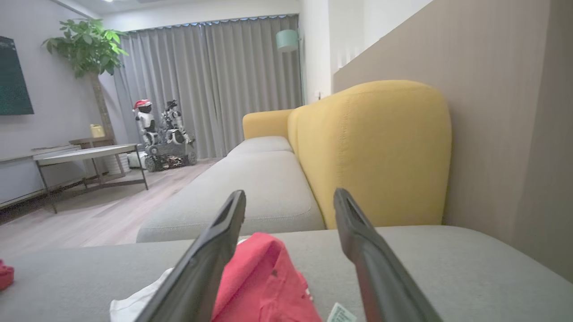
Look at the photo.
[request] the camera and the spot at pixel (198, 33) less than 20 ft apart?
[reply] Yes.
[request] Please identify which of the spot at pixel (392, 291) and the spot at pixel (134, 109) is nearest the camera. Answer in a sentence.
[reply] Of the spot at pixel (392, 291) and the spot at pixel (134, 109), the one in front from the camera's view is the spot at pixel (392, 291).
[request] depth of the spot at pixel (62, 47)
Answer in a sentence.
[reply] Along the camera's viewing axis, the spot at pixel (62, 47) is 8.1 ft out.
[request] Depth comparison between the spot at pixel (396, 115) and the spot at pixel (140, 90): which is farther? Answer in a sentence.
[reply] In terms of distance to the camera, between the spot at pixel (396, 115) and the spot at pixel (140, 90) the larger belongs to the spot at pixel (140, 90).
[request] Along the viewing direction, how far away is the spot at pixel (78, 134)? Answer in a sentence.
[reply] The depth of the spot at pixel (78, 134) is 8.8 ft.
